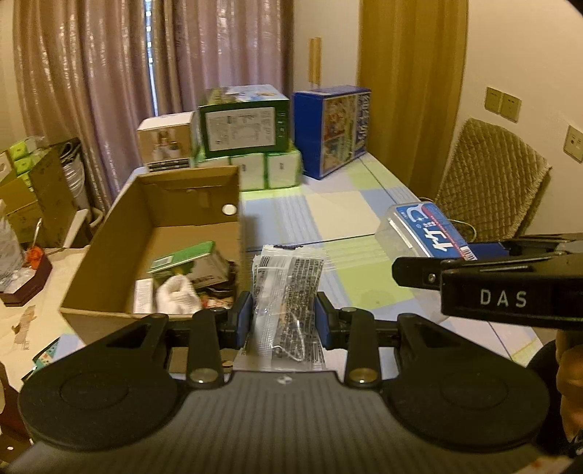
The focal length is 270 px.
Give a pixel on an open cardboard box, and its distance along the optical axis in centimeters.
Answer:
[120, 248], 39.1 centimeters

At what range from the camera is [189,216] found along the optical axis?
1.780ft

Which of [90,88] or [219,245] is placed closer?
[219,245]

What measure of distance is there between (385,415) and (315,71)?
4.146 ft

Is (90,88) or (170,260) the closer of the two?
(170,260)

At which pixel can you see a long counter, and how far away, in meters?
[349,214], 0.597 meters

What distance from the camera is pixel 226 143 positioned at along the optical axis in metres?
0.594

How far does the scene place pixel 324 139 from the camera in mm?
658

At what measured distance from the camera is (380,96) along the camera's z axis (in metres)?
0.816

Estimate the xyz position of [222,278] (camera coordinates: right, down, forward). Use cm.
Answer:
(-9.0, 6.8, 38.4)

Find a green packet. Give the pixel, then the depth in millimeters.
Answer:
[182, 256], 375 millimeters

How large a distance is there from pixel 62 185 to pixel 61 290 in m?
0.669

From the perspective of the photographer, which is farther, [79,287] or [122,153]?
[122,153]

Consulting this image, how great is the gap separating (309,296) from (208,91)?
2.416 feet

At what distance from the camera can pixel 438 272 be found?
0.419 ft

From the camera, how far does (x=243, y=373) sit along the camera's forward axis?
0.061 meters

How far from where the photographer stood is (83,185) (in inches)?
52.29

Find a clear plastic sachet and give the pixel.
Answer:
[288,291]

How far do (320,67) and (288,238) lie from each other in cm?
89.7

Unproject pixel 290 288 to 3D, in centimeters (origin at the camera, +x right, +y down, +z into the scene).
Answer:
(0.3, 3.2, 15.0)

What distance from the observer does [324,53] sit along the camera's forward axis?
961mm
